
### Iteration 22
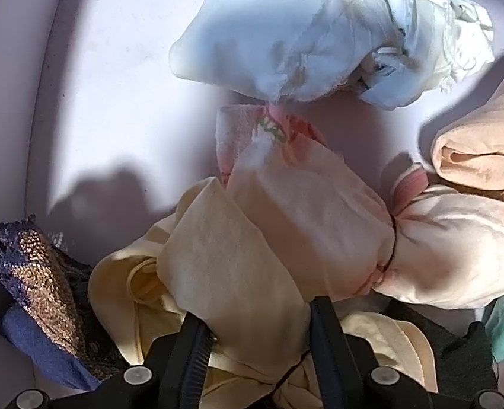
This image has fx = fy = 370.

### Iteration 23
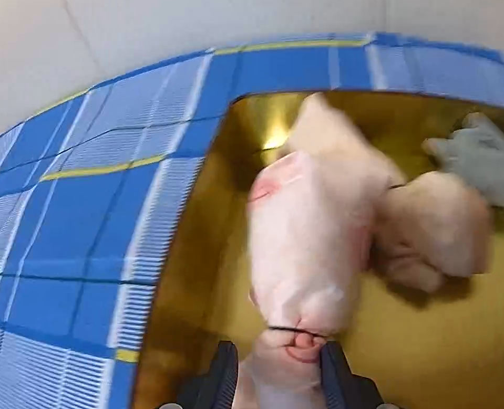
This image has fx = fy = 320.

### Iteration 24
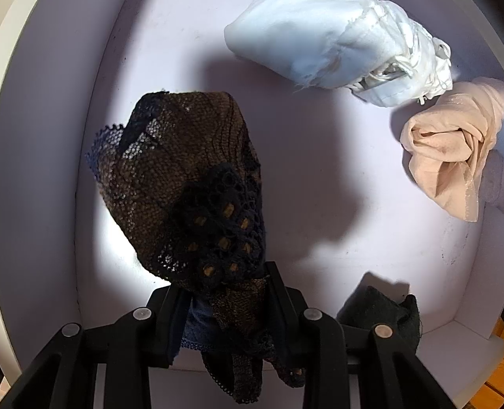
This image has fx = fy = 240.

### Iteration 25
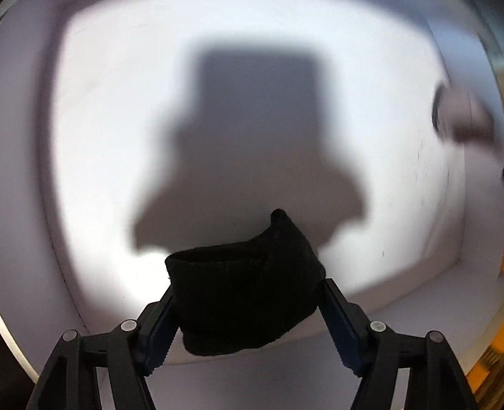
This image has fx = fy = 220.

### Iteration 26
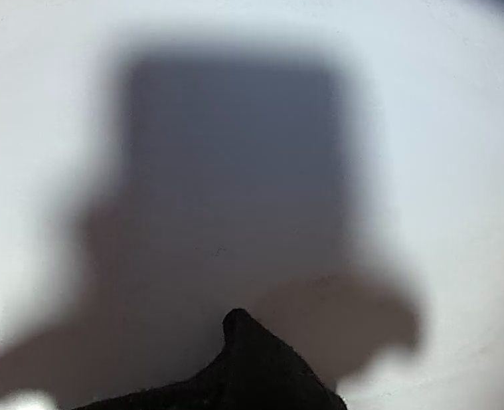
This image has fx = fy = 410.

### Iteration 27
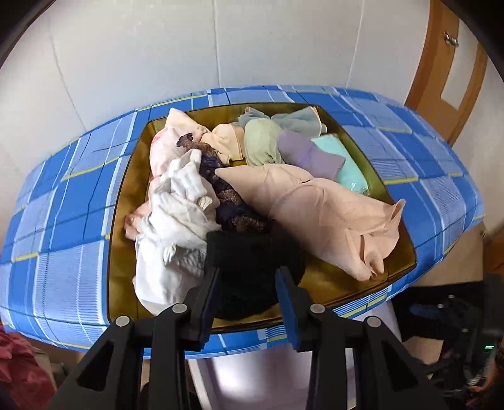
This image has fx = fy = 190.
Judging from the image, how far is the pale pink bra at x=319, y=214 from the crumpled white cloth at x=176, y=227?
10.3 cm
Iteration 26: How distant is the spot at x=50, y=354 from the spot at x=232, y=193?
8.0 cm
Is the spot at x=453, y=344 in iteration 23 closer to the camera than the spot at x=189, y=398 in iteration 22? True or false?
false
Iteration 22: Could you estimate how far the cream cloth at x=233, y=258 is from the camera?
11.4 cm
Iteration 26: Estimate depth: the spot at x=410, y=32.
17.6 cm
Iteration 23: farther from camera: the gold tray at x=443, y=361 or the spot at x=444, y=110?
the spot at x=444, y=110
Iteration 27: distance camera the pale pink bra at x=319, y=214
14.2 cm
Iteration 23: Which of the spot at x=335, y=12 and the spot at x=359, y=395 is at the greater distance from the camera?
the spot at x=335, y=12
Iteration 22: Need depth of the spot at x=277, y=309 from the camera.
11.1 cm
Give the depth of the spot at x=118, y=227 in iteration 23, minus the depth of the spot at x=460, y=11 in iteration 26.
4.0 cm
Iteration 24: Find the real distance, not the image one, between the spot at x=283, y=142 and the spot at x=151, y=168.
8.8 cm
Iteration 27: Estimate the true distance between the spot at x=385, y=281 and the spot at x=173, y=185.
19.1 cm
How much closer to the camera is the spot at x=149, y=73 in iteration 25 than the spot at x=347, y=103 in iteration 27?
28.1 cm
